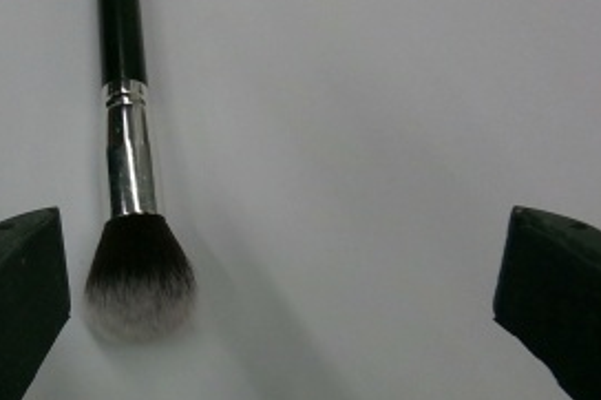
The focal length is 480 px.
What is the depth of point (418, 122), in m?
0.205
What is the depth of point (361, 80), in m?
0.207
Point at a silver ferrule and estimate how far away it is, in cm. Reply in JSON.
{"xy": [124, 91], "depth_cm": 17.0}
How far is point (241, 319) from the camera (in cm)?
16.3
